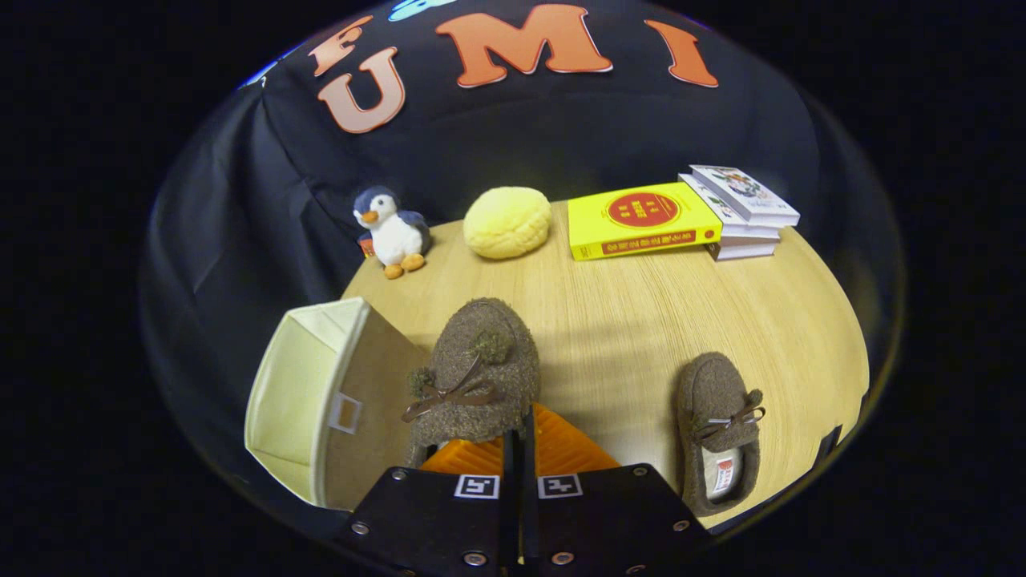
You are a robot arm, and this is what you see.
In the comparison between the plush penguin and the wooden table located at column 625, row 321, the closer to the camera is the wooden table.
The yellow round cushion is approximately 0.156 m in width.
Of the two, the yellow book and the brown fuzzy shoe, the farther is the yellow book.
